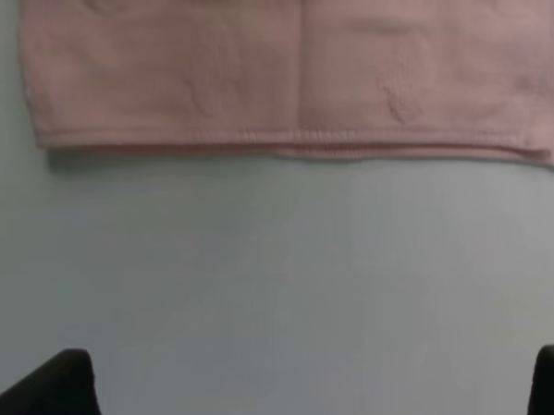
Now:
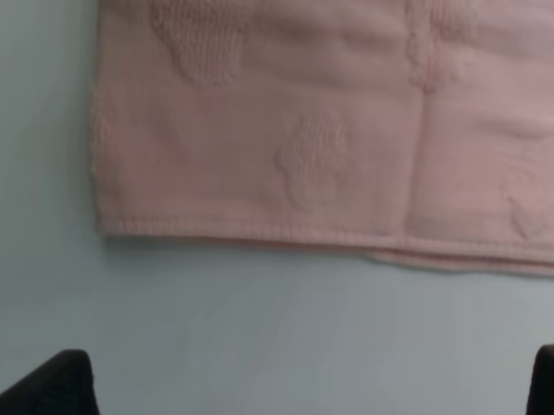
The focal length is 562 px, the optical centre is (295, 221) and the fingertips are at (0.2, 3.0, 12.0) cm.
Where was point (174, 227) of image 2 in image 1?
[101, 138]
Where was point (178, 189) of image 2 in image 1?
[101, 106]
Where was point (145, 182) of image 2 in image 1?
[71, 102]
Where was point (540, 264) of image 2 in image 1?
[421, 146]
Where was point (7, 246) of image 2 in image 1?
out of view
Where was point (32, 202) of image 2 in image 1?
out of view
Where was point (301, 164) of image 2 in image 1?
[202, 76]
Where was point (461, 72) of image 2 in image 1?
out of view
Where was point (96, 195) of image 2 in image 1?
[33, 116]
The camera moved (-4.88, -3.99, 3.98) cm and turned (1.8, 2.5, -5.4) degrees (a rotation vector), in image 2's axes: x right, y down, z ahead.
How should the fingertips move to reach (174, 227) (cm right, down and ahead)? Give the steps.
In image 1: (101, 138)
Lens distortion: small
Corrected for the turn = (101, 138) rotated by (-1.8, -2.5, 5.4) degrees = (82, 136)
Shift in x = 82 − 174 = -92 px
Pixels from centre = 82 − 295 = -213 px
Depth = (focal length × move right − pixels from centre × move ahead) / shift = (562 × (-4.88) − (-213) × 3.98) / (-92) = (-2742.56 − (-847.74)) / (-92) = -1894.82 / (-92) = 20.6 cm
Right of the camera = (x − centre x) × depth / focal length = (174 − 295) × 20.6 / 562 = -4.4 cm
Down from the camera = (y − centre y) × depth / focal length = (227 − 221) × 20.6 / 562 = 0.2 cm
From the fingertips = (right, down, depth) − fingertips = (-4.4, 0.2, 20.6) − (0.2, 3.0, 12.0) = (-4.6, -2.8, 8.6) cm
Is that point where the fingertips would close? no
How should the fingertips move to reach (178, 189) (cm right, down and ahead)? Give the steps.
In image 1: (101, 106)
Lens distortion: small
Corrected for the turn = (101, 106) rotated by (-1.8, -2.5, 5.4) degrees = (86, 104)
Shift in x = 86 − 178 = -92 px
Pixels from centre = 86 − 295 = -209 px
Depth = (focal length × move right − pixels from centre × move ahead) / shift = (562 × (-4.88) − (-209) × 3.98) / (-92) = (-2742.56 − (-831.82)) / (-92) = -1910.74 / (-92) = 20.8 cm
Right of the camera = (x − centre x) × depth / focal length = (178 − 295) × 20.8 / 562 = -4.3 cm
Down from the camera = (y − centre y) × depth / focal length = (189 − 221) × 20.8 / 562 = -1.2 cm
From the fingertips = (right, down, depth) − fingertips = (-4.3, -1.2, 20.8) − (0.2, 3.0, 12.0) = (-4.5, -4.2, 8.8) cm
Is that point where the fingertips would close? no
